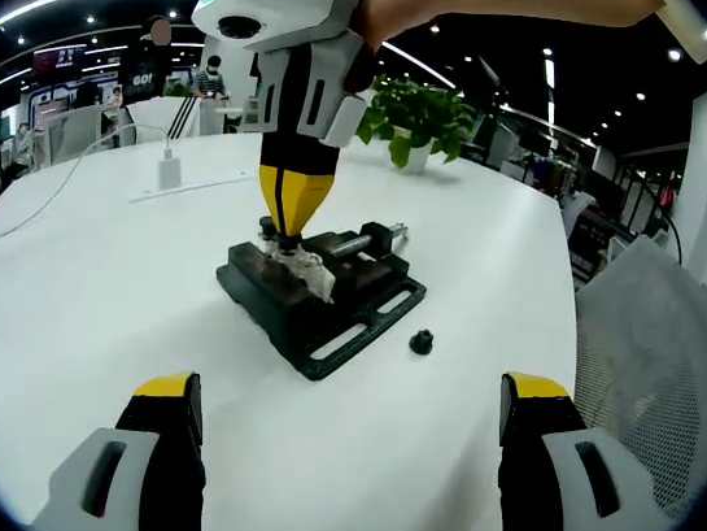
Q: Could you estimate how far the spot at pixel column 188, row 174 is from the camera in inches? No need to be exact.
A: 18
Q: How much farther from the camera is the spot at pixel column 402, row 123 than the spot at pixel column 481, row 345 in inches? No need to be exact.
A: 18
Q: Determine whether the potted plant at pixel column 420, row 120 is positioned at a distance of less than 40 inches from the camera. (Y/N)
A: Y
Q: How far is the spot at pixel column 366, row 213 from where the picture was taken in inches? No need to be exact.
A: 17
Q: farther from camera: the spot at pixel column 411, row 251 or the spot at pixel column 557, row 181?
A: spot at pixel column 557, row 181
Q: Would you say the spot at pixel column 380, row 392 lies more than 3.3 inches from where the camera is? (Y/N)
A: Y
